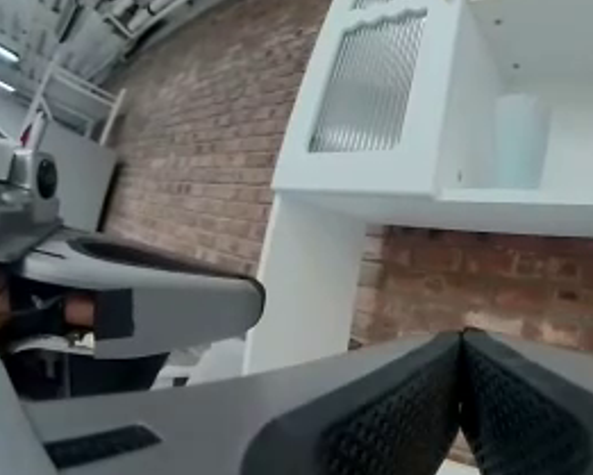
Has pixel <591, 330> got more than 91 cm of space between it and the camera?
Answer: no
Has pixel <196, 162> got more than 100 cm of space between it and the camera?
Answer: yes
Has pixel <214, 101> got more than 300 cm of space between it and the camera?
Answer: no
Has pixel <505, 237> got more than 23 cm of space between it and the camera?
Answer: yes
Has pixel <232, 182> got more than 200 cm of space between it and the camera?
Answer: no
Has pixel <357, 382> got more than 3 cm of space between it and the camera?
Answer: yes
